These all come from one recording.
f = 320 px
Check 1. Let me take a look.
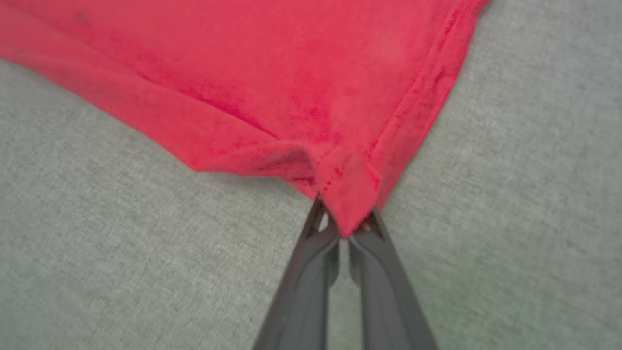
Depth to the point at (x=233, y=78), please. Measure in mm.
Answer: 138
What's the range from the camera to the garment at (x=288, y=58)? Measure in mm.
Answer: 138
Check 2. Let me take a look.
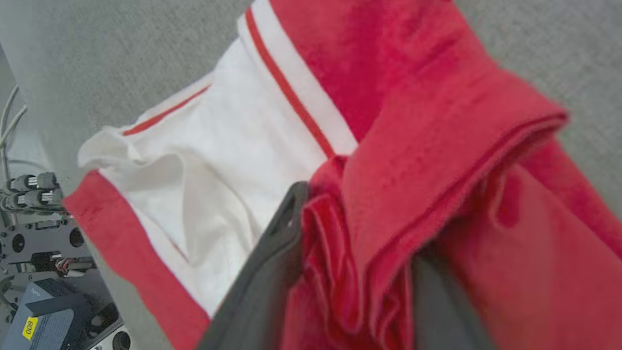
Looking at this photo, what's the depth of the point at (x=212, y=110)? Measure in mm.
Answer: 133
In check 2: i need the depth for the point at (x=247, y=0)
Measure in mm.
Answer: 141
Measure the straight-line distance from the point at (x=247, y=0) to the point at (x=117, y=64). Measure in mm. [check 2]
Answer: 77
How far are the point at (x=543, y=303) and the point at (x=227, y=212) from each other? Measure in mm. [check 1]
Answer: 121
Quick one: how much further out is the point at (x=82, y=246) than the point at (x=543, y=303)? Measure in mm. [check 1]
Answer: 27
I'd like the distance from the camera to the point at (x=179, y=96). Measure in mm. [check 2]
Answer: 145
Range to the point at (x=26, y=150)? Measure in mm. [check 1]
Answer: 147
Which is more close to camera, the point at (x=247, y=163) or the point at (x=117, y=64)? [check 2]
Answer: point at (x=247, y=163)
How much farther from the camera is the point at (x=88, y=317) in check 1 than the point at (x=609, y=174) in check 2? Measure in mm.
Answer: 36
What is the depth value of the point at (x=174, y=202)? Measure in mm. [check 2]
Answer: 139
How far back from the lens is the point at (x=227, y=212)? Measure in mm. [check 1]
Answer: 127
